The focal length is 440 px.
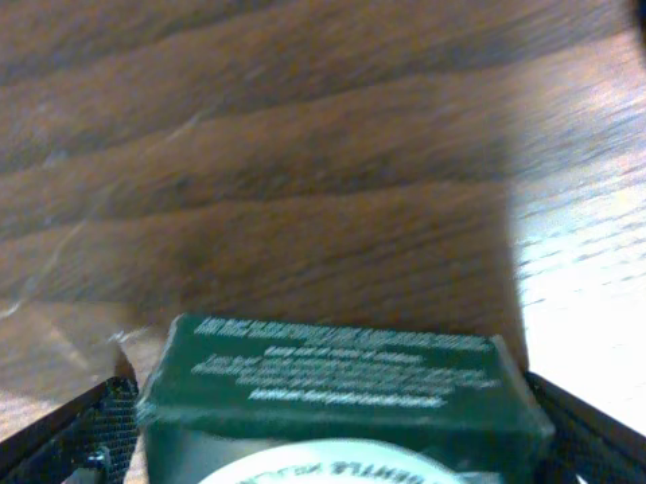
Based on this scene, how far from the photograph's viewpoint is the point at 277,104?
0.072m

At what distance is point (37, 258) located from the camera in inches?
3.23

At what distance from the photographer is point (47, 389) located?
0.310 feet

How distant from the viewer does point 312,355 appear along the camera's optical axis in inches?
3.07

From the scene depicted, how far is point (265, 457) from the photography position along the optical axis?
6.4 cm

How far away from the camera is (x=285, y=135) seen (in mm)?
74

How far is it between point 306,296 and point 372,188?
25 millimetres

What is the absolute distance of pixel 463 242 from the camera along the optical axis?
82 mm

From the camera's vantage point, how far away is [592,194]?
0.259ft

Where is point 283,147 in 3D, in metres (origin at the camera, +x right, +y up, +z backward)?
(-0.007, 0.016, -0.074)

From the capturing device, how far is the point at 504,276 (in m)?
0.085

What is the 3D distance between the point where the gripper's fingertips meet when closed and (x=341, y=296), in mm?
26

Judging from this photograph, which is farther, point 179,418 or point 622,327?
point 622,327

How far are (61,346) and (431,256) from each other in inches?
3.08

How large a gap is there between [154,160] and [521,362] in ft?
0.275

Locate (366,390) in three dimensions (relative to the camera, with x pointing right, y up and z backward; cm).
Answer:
(0.7, -2.4, -7.1)

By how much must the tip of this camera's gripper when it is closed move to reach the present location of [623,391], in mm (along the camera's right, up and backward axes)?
(70, 1, -2)

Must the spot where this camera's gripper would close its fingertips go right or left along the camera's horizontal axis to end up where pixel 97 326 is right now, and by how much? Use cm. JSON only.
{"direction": "left", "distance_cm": 4.3}

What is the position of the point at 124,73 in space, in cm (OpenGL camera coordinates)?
(-3.2, 2.7, -6.9)

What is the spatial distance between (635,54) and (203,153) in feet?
0.235

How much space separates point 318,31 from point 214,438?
6.4 centimetres

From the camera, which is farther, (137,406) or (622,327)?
(622,327)

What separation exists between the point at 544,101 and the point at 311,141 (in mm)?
39
